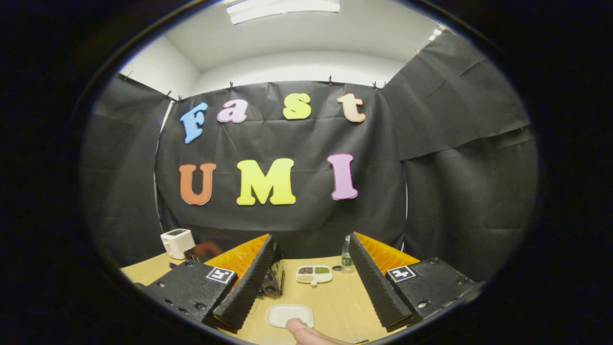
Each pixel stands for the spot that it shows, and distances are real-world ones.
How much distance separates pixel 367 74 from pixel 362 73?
1.80 inches

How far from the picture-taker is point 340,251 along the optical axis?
837mm

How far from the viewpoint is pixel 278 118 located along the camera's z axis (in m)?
0.976

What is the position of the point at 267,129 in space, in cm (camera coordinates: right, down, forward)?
(-26.1, -34.8, 95.7)

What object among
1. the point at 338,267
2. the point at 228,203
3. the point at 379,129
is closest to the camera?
the point at 338,267

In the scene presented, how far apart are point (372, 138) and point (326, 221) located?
692mm

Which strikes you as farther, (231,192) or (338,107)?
(338,107)

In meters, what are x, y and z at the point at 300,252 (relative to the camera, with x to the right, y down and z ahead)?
(-0.043, 0.525, 0.822)

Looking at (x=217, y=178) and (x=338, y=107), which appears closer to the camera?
(x=217, y=178)

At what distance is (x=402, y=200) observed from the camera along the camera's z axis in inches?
35.14

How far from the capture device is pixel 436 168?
62.8cm

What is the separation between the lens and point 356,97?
3.384 feet

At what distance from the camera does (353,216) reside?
2.900ft

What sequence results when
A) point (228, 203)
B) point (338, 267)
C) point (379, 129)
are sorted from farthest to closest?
point (379, 129) → point (228, 203) → point (338, 267)

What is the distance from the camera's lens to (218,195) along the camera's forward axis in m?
0.842

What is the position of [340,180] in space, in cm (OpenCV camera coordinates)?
(20.2, 3.2, 90.8)

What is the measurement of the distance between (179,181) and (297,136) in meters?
0.916

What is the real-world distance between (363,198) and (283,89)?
108.2cm

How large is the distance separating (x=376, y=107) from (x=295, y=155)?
0.772m

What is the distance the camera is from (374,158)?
3.146ft

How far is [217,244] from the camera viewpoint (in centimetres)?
76.4

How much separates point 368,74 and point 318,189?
54.06 inches

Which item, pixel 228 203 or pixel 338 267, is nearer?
pixel 338 267
